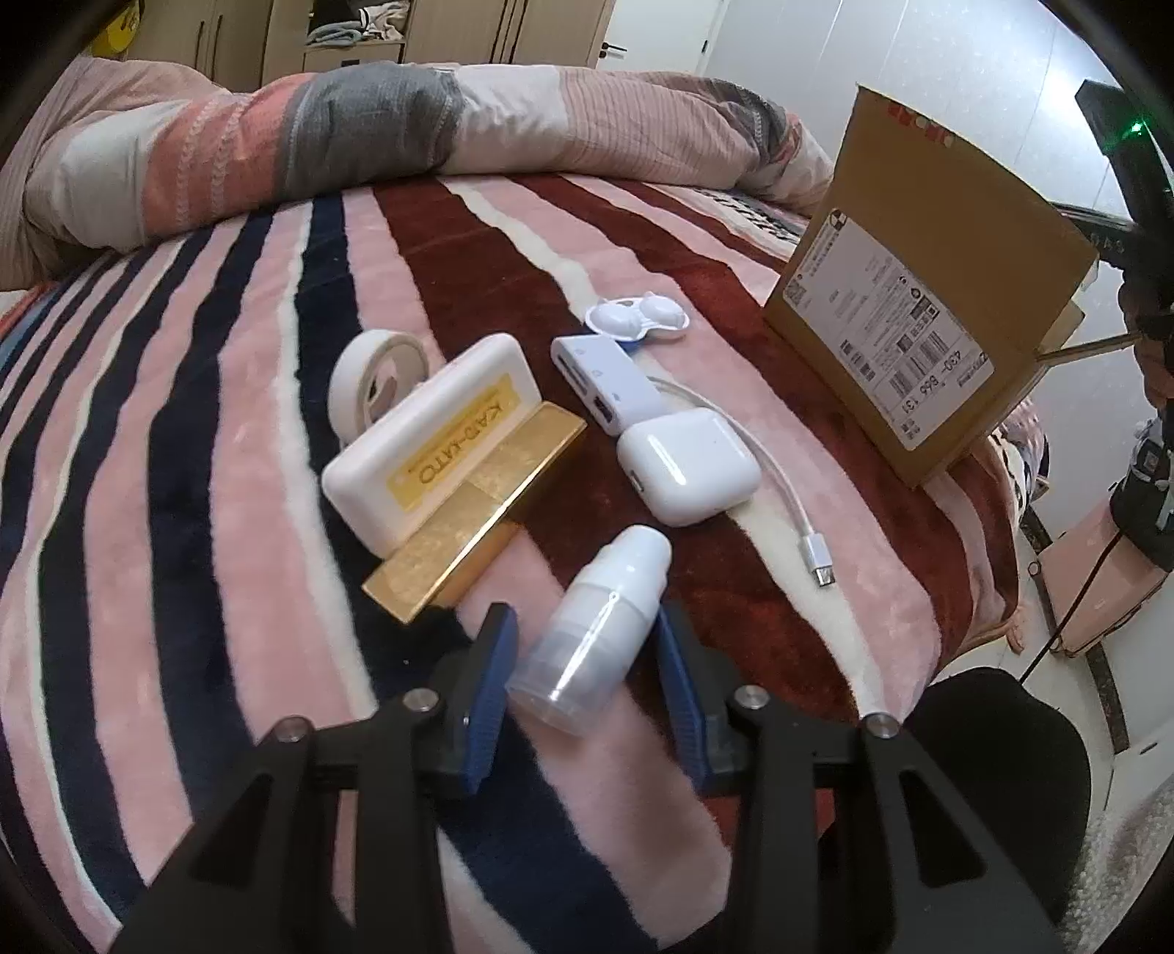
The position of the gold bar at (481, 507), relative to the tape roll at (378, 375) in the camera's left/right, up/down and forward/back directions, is 3.5 centimeters right, 4.1 centimeters down and 0.1 centimeters forward.
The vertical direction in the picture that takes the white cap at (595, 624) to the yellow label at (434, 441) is up.
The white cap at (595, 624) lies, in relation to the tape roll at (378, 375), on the right side of it in the image.
